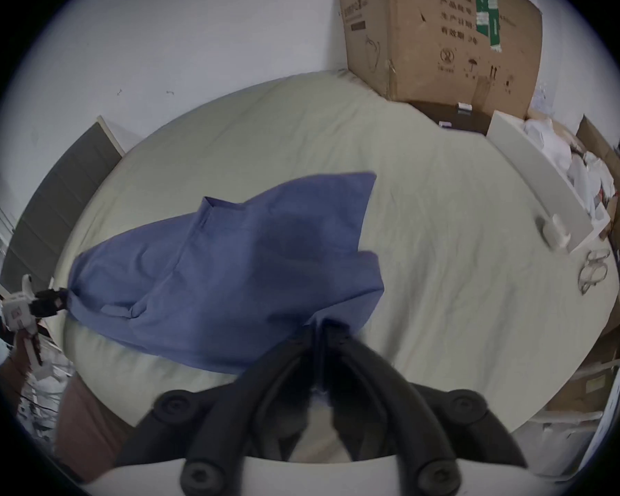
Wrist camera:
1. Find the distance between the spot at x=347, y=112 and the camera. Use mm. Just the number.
327
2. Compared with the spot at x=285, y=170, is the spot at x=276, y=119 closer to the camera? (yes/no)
no
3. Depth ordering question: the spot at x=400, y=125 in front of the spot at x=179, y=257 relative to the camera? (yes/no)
no
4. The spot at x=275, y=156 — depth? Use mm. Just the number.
268
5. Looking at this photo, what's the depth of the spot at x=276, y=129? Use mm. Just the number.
324
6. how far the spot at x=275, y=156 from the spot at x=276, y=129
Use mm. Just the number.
105
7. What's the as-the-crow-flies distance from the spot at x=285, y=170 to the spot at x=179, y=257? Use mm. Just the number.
167
